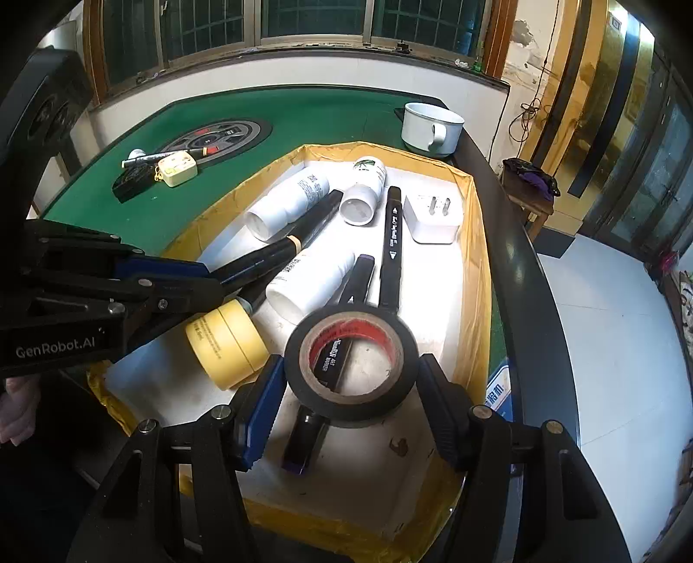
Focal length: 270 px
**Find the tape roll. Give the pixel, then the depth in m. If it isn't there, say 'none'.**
(352, 360), 0.151 m

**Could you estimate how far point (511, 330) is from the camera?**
0.177 m

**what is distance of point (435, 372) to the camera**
0.098 m

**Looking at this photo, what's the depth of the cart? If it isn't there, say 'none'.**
none

